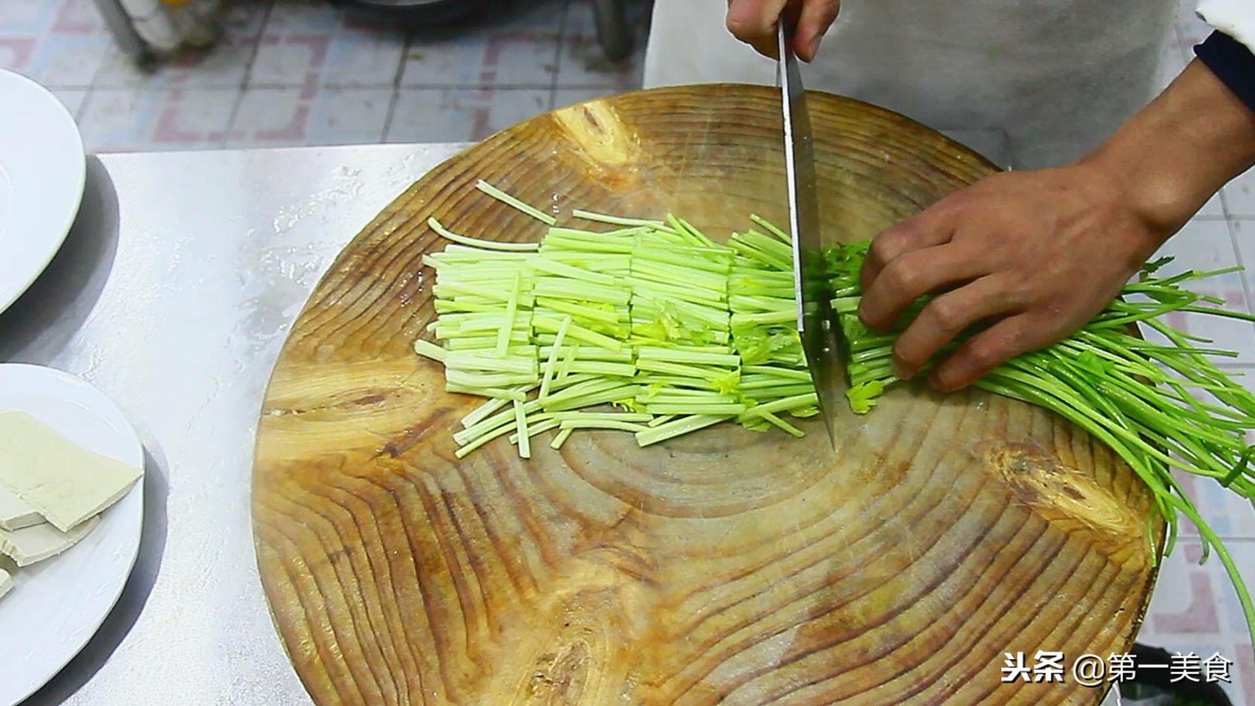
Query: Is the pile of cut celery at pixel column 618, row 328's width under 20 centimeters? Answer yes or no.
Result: Yes
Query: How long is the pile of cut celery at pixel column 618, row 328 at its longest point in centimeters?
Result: Approximately 18.0 centimeters
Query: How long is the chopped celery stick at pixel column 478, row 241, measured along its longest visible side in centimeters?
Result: Approximately 5.8 centimeters
